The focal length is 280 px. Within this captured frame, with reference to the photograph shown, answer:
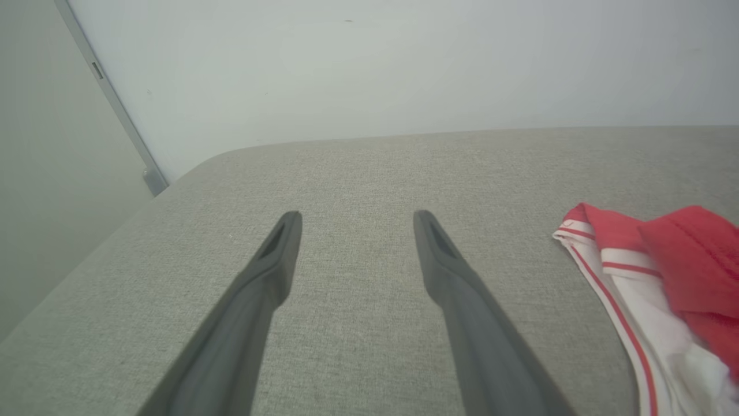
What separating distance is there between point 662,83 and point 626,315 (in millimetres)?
624

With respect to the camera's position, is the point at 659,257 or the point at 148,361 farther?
the point at 148,361

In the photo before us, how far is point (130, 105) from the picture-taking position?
0.70 metres

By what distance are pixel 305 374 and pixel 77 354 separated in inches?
7.48

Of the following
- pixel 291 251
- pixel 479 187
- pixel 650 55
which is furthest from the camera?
pixel 650 55

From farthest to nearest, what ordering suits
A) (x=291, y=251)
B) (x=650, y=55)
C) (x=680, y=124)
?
(x=680, y=124) > (x=650, y=55) > (x=291, y=251)

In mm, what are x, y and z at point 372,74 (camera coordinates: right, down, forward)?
(7, -261, 586)

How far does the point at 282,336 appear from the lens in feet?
0.63

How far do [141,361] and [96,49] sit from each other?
0.79m

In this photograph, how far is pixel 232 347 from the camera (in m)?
0.06

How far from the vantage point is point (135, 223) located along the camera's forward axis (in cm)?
34.9

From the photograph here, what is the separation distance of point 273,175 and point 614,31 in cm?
65.0

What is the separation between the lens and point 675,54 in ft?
1.61

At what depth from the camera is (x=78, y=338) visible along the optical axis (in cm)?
21.5

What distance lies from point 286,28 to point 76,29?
0.48m

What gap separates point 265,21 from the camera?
1.807 ft

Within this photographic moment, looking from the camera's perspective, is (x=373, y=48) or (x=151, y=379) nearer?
(x=151, y=379)

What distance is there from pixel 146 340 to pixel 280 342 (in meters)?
0.11

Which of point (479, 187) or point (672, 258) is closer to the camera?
point (672, 258)

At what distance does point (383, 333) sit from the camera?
0.609 ft

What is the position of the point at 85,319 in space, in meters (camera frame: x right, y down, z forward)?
(-0.245, 0.104, 0.229)

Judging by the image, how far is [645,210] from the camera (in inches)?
9.33

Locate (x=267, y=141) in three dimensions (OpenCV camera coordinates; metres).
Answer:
(-0.259, -0.147, 0.715)
